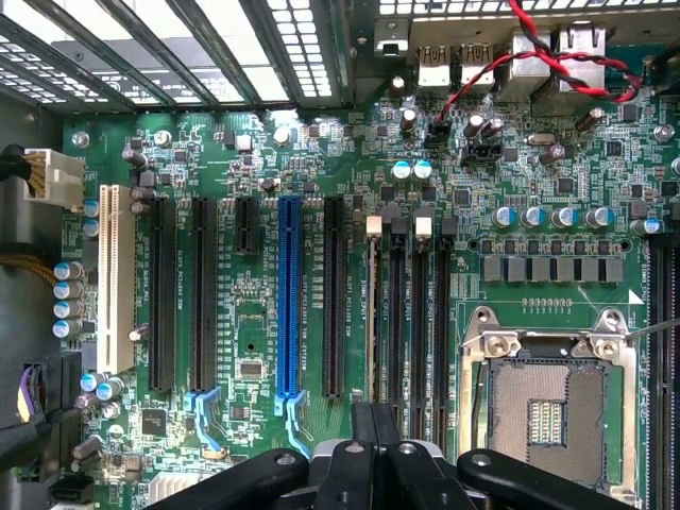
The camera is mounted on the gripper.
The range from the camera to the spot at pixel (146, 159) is 20 centimetres.
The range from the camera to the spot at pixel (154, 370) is 19 centimetres.
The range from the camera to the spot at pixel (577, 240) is 19 centimetres.
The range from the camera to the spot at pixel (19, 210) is 19 centimetres.
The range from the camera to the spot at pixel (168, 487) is 19 centimetres.
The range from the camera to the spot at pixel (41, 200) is 18 centimetres.
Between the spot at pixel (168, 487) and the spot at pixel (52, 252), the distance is 13 centimetres.
